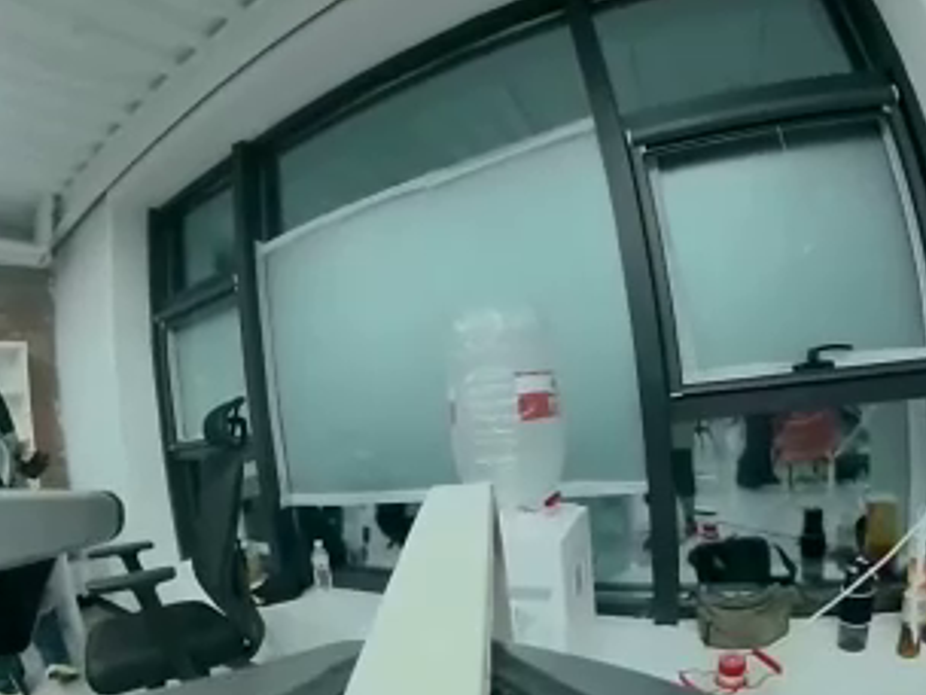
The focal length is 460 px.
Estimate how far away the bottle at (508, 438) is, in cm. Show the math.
Physical size ≈ 42.0 cm
Endpoints: (499, 310), (513, 508)
Size in the image = √((513 - 499)² + (508 - 310)²) = 198 px
Depth = focal length × physical size / size in the image = 460 × 42.0 / 198 = 97.6 cm
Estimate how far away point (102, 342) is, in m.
2.35
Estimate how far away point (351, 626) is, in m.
1.61
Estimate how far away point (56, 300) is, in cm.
275.3
